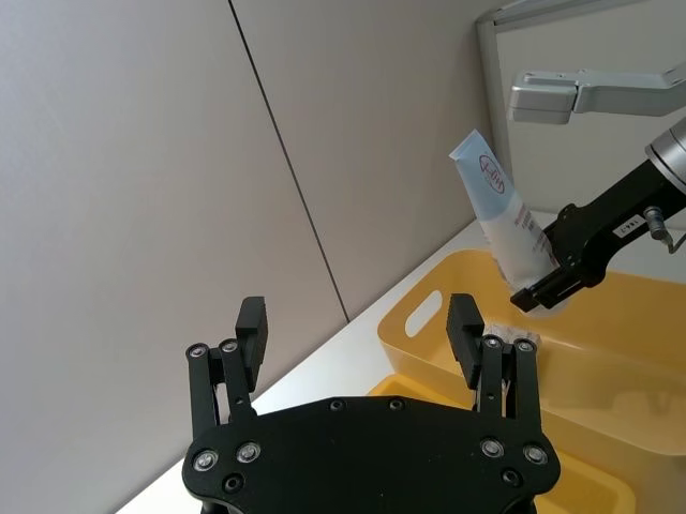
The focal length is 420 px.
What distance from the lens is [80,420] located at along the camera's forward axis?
17.58 inches

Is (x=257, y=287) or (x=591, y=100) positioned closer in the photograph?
(x=591, y=100)

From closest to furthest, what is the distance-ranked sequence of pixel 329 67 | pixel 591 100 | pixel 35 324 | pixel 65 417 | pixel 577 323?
pixel 591 100, pixel 35 324, pixel 65 417, pixel 577 323, pixel 329 67

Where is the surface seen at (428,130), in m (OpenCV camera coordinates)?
(0.143, -0.213, 0.700)

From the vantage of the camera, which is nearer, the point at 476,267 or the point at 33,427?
the point at 33,427

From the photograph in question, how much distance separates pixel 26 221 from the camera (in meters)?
0.38

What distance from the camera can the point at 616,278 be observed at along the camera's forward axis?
439mm

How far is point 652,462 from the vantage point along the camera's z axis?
284mm

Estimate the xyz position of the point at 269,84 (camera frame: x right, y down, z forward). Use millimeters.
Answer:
(-87, -209, 503)

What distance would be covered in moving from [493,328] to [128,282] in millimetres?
443

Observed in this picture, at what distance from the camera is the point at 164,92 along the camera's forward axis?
429 millimetres

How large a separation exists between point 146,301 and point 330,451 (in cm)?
42.0

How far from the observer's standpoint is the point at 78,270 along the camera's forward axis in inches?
16.34

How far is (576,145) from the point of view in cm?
69.3

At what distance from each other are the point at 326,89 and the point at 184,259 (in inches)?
11.24

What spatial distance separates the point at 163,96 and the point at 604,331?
0.55m

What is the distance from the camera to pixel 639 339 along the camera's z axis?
45.6 centimetres

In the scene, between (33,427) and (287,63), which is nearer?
(33,427)

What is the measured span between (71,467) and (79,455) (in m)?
0.01

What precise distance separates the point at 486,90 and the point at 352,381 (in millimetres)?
568

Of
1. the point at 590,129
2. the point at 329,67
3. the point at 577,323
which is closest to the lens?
the point at 577,323

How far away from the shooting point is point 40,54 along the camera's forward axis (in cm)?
35.9

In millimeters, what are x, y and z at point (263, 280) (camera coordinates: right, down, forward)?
(-106, 29, 567)
